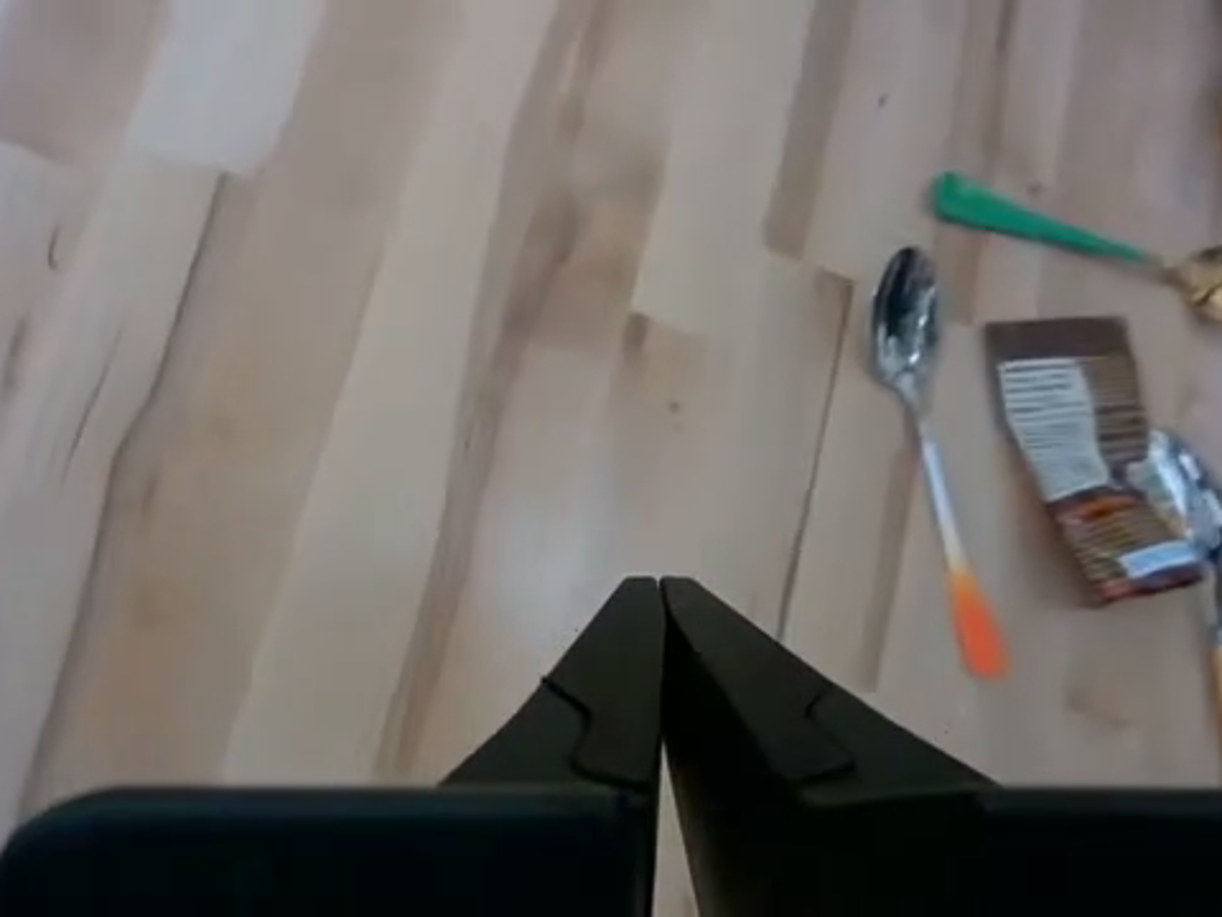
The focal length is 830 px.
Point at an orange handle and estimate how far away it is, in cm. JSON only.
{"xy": [981, 645], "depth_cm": 32.6}
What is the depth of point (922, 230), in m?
0.34
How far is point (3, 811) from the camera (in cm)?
23.3
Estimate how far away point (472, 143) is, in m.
0.29
